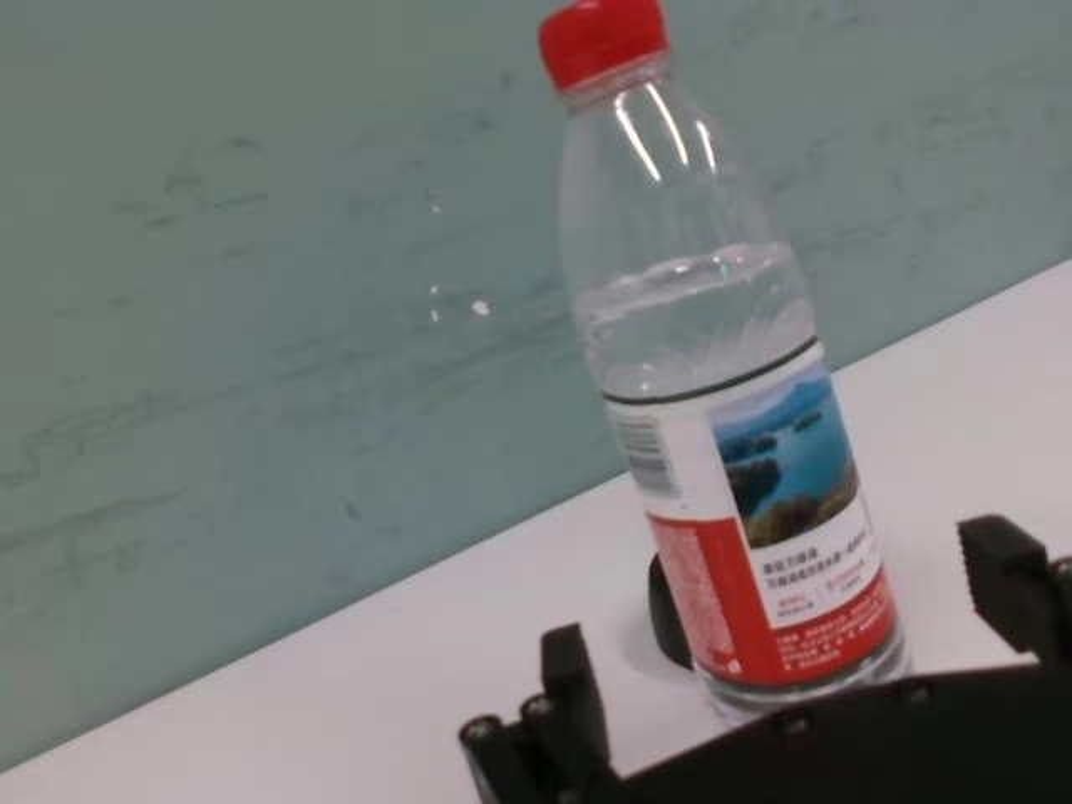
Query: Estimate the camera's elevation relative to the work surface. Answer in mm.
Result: Approx. 202 millimetres.
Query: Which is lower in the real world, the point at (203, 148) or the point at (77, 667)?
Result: The point at (77, 667).
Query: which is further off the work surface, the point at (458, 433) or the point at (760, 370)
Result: The point at (760, 370).
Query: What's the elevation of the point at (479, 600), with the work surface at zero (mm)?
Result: Approx. 0 millimetres.
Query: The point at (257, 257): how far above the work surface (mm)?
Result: Approx. 187 millimetres.
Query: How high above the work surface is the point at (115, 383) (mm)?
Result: Approx. 153 millimetres.
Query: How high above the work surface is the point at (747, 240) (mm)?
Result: Approx. 160 millimetres.
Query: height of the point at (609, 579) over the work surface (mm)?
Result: Approx. 0 millimetres.
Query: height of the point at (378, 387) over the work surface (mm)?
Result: Approx. 103 millimetres.
